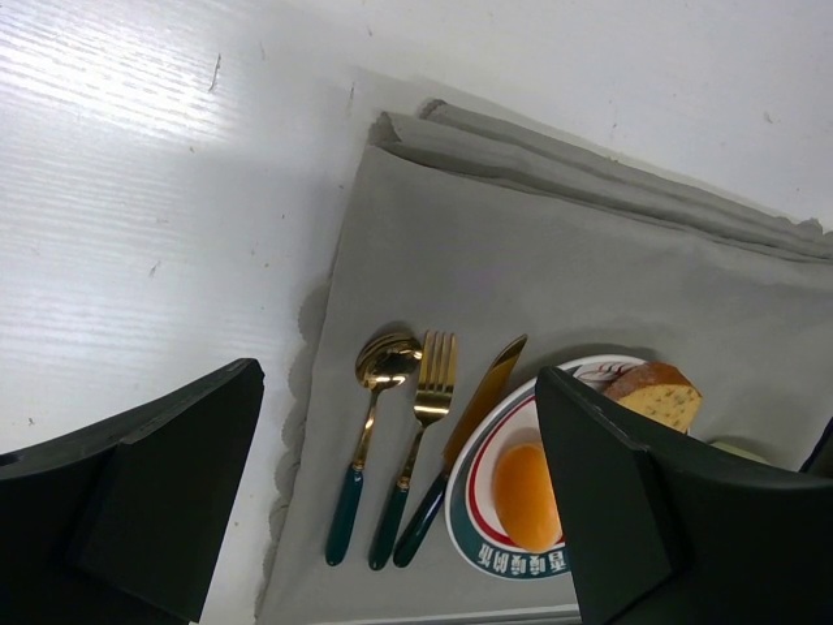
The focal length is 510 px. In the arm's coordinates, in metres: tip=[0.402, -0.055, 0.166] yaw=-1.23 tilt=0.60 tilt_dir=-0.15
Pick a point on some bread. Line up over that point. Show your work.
Bread: pixel (652, 389)
Spot straight below the gripper: (323, 254)
Offset right in the picture ≈ 0.200 m
Offset up in the picture ≈ -0.092 m
Picture right, in the arm's axes = (cos(yaw), sin(yaw)) = (cos(-1.23), sin(-1.23)) = (0.334, -0.942)
Picture up, in the arm's axes = (-sin(yaw), cos(yaw)) = (0.942, 0.334)
Move = offset right × picture right + offset up × picture up = 0.200 × (0.334, -0.942) + (-0.092) × (0.942, 0.334) = (-0.020, -0.219) m
Goal = tip + move = (0.402, -0.055) + (-0.020, -0.219) = (0.382, -0.274) m
Length of the move = √((-0.020)² + (-0.219)²) = 0.220 m
Lined up before the move (within 0.02 m)? 0.220 ≥ 0.02, so no
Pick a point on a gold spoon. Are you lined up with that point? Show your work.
Gold spoon: pixel (388, 358)
Spot straight below the gripper: (323, 254)
Offset right in the picture ≈ 0.031 m
Offset up in the picture ≈ -0.058 m
Picture right, in the arm's axes = (cos(yaw), sin(yaw)) = (cos(-1.23), sin(-1.23)) = (0.334, -0.942)
Picture up, in the arm's axes = (-sin(yaw), cos(yaw)) = (0.942, 0.334)
Move = offset right × picture right + offset up × picture up = 0.031 × (0.334, -0.942) + (-0.058) × (0.942, 0.334) = (-0.044, -0.049) m
Goal = tip + move = (0.402, -0.055) + (-0.044, -0.049) = (0.358, -0.104) m
Length of the move = √((-0.044)² + (-0.049)²) = 0.066 m
Lined up (within 0.02 m)? 0.066 ≥ 0.02, so no
